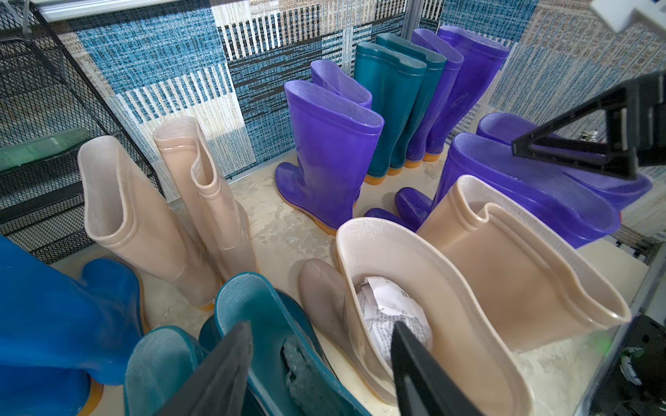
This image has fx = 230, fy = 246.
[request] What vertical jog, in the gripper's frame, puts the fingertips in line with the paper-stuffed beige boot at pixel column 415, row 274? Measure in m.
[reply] You'd move 0.07m down.
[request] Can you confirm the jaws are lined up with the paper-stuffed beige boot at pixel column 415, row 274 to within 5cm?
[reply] nope
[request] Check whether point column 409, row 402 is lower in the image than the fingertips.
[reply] Yep.
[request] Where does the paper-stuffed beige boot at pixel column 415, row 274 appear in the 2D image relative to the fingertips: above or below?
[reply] In the 2D image, the paper-stuffed beige boot at pixel column 415, row 274 is above the fingertips.
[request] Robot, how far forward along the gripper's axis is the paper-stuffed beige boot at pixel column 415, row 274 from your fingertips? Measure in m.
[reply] About 0.10m, forward only.
